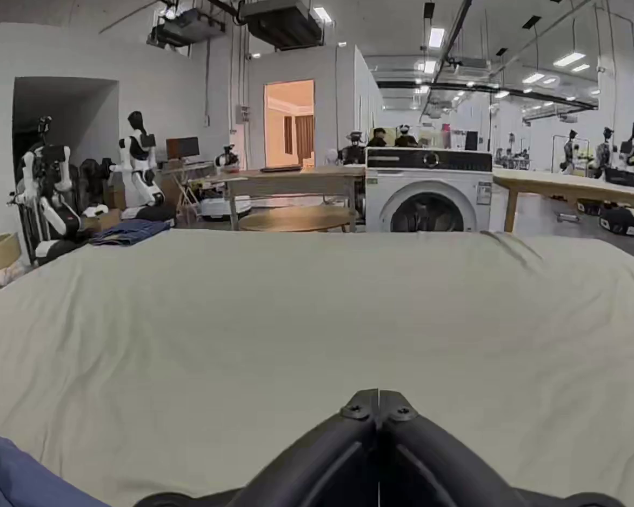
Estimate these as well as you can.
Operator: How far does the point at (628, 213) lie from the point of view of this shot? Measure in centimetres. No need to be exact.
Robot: 242 centimetres
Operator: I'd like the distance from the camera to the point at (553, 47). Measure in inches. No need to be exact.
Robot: 201 inches
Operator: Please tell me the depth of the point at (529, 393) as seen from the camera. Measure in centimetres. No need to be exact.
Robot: 27 centimetres
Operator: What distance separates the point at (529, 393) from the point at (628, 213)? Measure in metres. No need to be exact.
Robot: 4.23 metres
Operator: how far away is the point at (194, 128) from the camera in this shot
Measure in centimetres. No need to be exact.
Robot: 569 centimetres
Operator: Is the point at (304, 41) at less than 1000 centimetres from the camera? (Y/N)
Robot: Y
